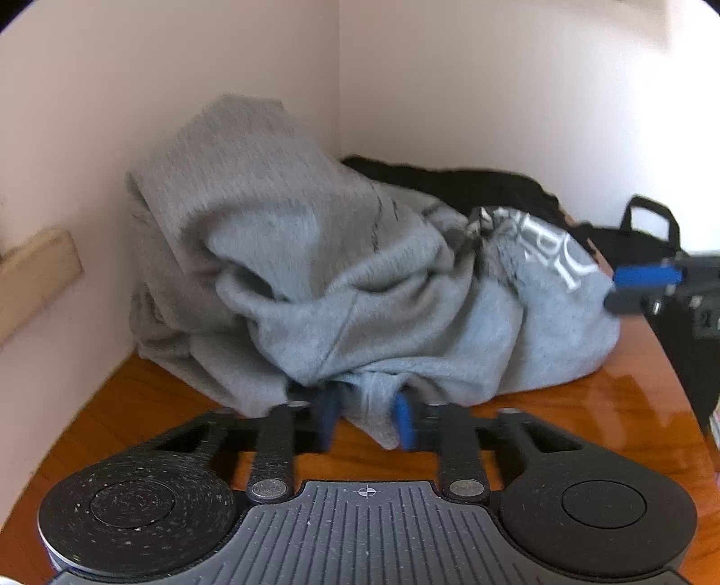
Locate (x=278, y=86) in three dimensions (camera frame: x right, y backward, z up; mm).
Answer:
(-109, -334, 277)

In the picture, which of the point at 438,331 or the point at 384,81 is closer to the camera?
the point at 438,331

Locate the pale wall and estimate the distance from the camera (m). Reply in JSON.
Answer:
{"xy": [180, 90], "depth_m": 0.198}

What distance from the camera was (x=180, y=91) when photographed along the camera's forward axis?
0.651 ft

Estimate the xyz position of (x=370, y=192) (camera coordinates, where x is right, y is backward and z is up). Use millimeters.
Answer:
(3, -184, 68)

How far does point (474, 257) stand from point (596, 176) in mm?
479

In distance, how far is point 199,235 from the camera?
0.483 ft

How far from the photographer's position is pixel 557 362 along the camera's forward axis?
0.184m

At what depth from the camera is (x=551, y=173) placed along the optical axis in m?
0.501

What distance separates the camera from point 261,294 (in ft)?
0.525

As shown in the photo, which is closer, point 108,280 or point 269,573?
point 269,573

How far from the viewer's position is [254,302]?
155mm

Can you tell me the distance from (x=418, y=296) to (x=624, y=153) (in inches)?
22.91

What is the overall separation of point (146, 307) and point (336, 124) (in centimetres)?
49.5

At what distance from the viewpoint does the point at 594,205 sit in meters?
0.503

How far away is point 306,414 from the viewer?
9.6cm

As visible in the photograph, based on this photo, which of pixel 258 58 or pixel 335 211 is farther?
pixel 258 58

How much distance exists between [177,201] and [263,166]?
4.8cm

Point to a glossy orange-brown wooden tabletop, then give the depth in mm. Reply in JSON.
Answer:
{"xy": [585, 414], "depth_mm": 174}
